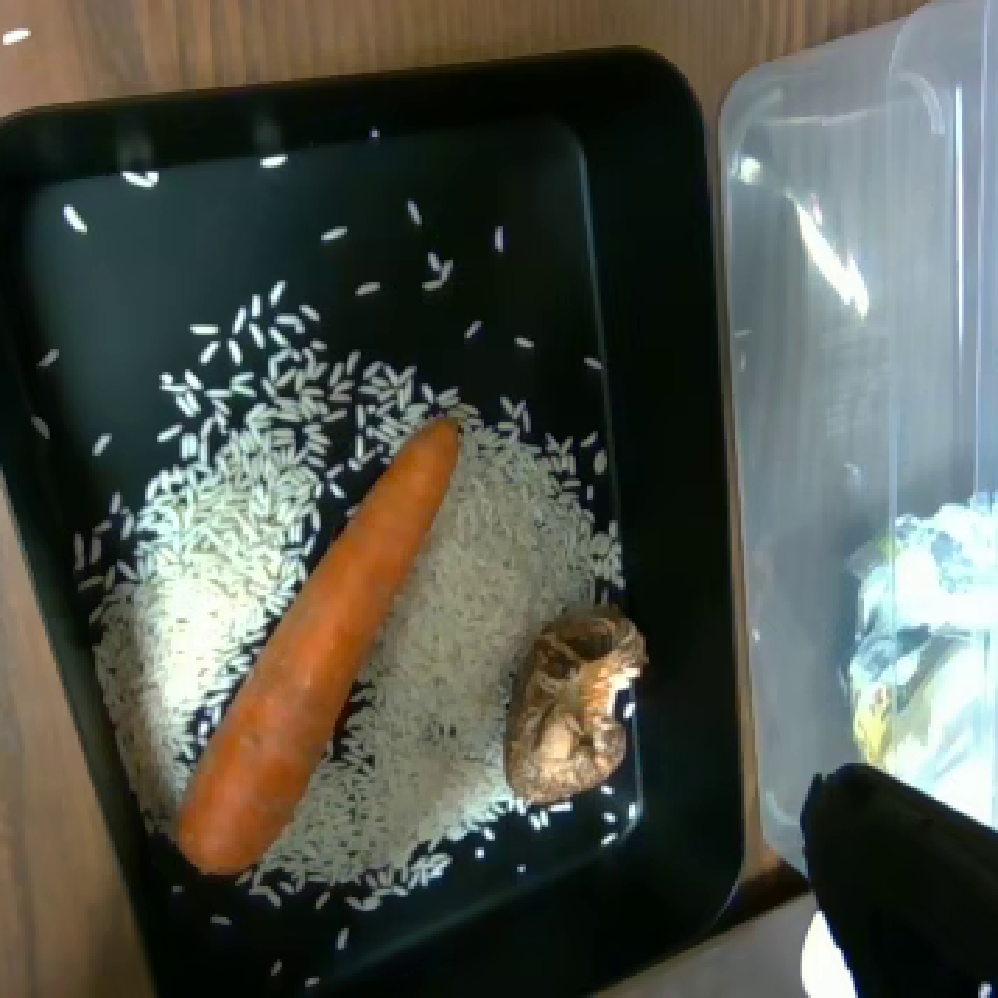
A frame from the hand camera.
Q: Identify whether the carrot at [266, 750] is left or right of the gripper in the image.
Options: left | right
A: left
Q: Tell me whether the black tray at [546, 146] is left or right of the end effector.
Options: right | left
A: right
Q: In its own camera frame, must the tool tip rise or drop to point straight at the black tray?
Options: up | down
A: up
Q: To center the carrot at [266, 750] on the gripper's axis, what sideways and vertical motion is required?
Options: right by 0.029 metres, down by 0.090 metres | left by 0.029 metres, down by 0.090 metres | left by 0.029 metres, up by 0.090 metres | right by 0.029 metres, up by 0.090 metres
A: left by 0.029 metres, down by 0.090 metres
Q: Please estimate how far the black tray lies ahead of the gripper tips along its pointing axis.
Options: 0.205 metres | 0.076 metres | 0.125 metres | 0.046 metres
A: 0.205 metres
